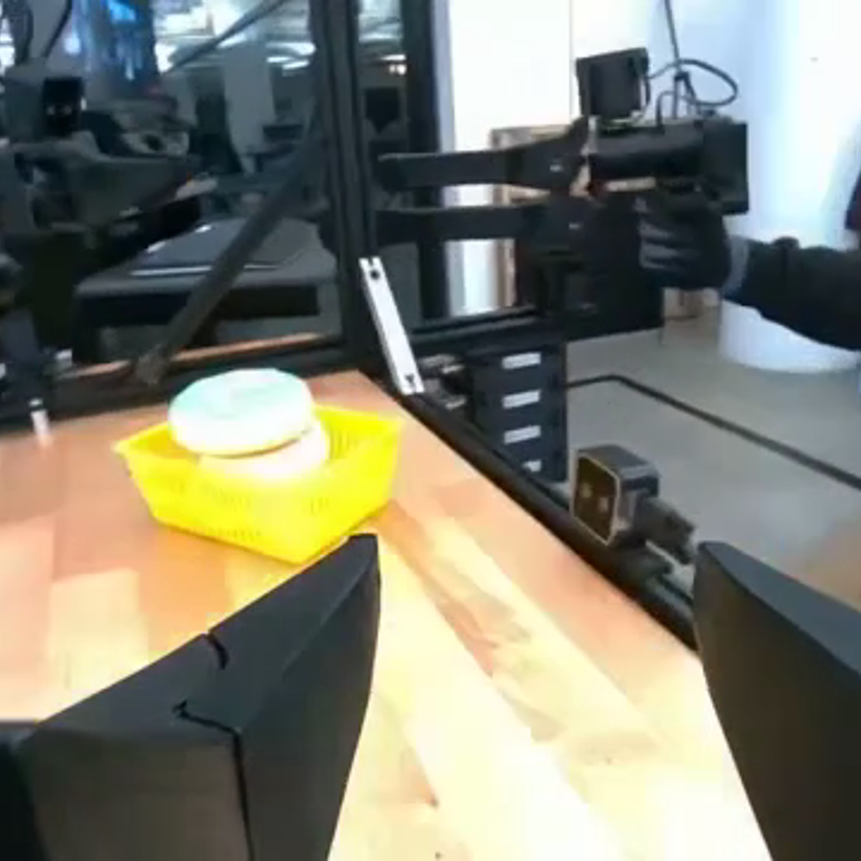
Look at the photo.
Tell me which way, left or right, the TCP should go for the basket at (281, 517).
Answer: left
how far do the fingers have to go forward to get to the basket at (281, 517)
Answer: 29.7 centimetres
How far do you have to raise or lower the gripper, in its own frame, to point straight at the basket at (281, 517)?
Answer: down 13.5 centimetres
